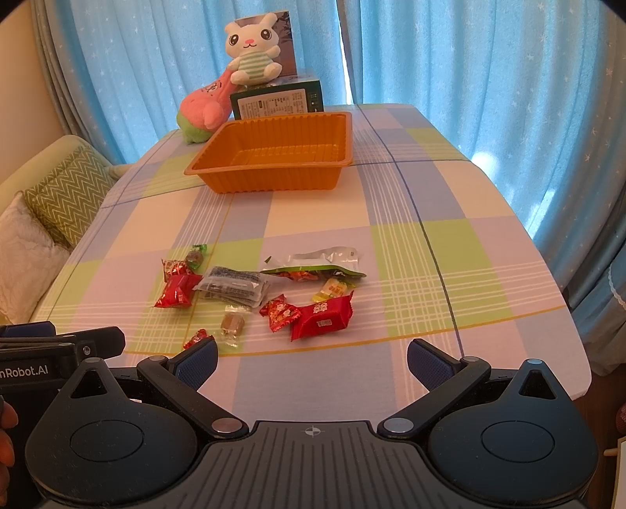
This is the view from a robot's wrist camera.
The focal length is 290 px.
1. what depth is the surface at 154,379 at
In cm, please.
Somewhere near 7.2cm.
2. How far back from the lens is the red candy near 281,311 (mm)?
It's about 293mm away.
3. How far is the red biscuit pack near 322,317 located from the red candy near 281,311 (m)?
Estimated: 0.045m.
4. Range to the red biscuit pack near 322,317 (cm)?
It's 27.6cm away.
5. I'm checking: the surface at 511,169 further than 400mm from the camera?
yes
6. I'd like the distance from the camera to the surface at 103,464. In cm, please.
I'd say 3.6cm.
